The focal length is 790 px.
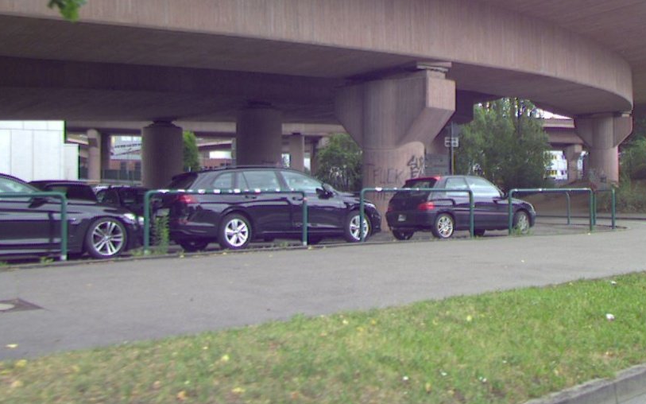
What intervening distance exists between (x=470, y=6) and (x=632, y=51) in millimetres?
19132

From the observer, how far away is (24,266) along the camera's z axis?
1101 centimetres

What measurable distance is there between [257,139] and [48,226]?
21843 mm

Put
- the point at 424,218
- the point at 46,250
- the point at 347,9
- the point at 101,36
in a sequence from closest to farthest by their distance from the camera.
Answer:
the point at 46,250, the point at 424,218, the point at 101,36, the point at 347,9

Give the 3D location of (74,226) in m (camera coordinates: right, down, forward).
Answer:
(-3.73, 0.34, 12.05)

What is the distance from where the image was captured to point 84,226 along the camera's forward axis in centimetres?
1216

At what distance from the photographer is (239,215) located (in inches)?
538

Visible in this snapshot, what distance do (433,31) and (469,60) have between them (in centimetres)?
233

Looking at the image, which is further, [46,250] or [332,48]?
[332,48]

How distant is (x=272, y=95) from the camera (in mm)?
33715

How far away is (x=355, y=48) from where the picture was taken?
21361 mm

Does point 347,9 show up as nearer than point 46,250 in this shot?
No

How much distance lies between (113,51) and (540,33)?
53.5 feet

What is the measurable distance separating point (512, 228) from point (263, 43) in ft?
24.7

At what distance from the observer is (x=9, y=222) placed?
11.5 m

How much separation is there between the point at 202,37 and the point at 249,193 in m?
6.03

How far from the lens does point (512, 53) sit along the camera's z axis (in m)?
26.7

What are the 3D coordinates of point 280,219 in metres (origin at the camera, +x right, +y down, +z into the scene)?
(-0.74, 0.28, 14.15)

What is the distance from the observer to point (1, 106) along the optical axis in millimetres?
31057

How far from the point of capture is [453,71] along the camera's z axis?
88.9 feet

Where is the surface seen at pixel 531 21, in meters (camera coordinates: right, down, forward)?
(7.50, -6.26, 27.88)

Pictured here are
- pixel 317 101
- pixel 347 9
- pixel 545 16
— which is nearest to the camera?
pixel 347 9

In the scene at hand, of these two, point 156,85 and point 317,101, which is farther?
point 317,101
